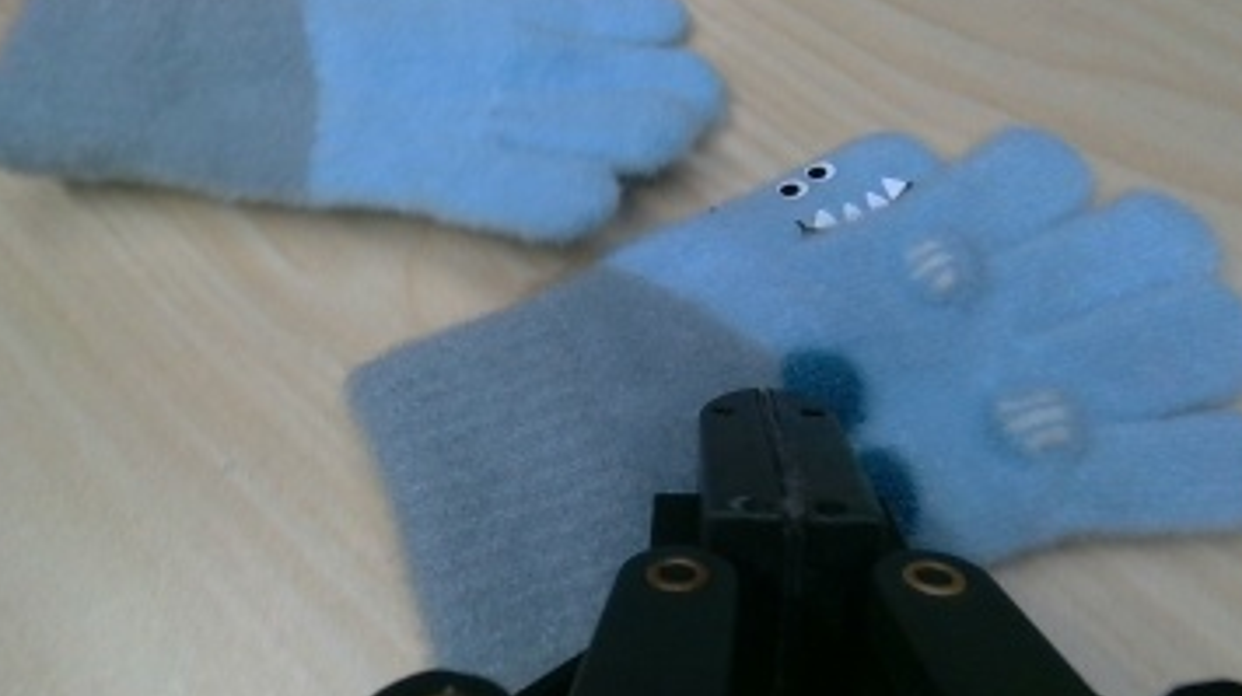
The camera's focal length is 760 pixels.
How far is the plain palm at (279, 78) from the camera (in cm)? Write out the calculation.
Physical span ≈ 13.0 cm
Edges: (2, 48), (712, 127)
Apparent span = √((712 - 2)² + (127 - 48)²) = 714 px
Distance = focal length · physical span / apparent span = 760 · 13.0 / 714 = 13.8 cm
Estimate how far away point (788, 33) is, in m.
0.157
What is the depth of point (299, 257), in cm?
14.0
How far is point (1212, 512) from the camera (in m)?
0.114
